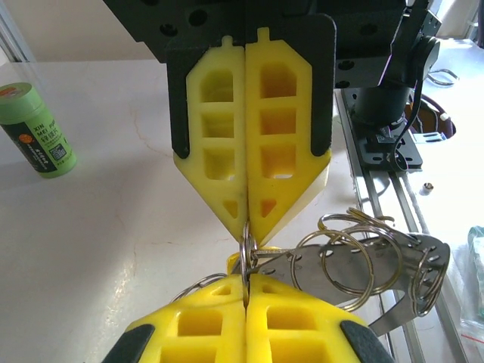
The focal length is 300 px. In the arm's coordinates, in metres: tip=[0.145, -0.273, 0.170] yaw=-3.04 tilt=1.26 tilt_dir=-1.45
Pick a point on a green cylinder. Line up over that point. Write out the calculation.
Green cylinder: pixel (27, 121)
Where the gripper would land: below the picture
Error right in the picture ≈ -0.243 m
Error up in the picture ≈ 0.234 m
Picture right, in the arm's axes = (cos(yaw), sin(yaw)) = (cos(-3.04), sin(-3.04)) = (-0.995, -0.101)
Picture up, in the arm's axes = (-sin(yaw), cos(yaw)) = (0.101, -0.995)
Move = error right × picture right + error up × picture up = -0.243 × (-0.995, -0.101) + 0.234 × (0.101, -0.995) = (0.265, -0.208) m
New position = tip + move = (0.145, -0.273) + (0.265, -0.208) = (0.410, -0.481) m
Length of the move = √(0.265² + (-0.208)²) = 0.337 m
Lined up already (within 0.02 m)? 0.337 ≥ 0.02, so no
